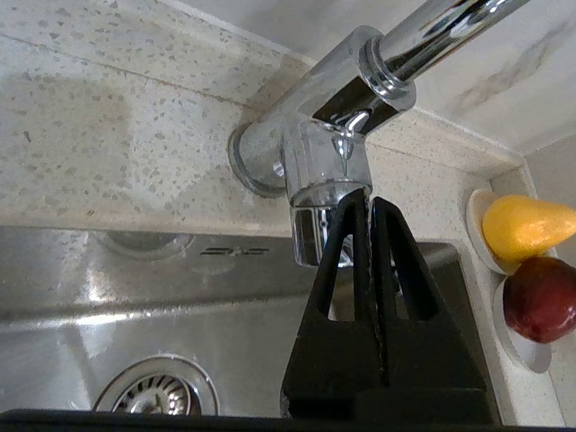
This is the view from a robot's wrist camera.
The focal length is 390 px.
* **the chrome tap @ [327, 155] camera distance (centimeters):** 19.9
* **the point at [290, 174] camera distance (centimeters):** 20.7
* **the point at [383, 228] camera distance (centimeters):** 11.4
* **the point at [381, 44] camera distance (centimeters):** 18.1
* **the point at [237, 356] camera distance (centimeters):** 44.4
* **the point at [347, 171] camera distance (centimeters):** 19.7
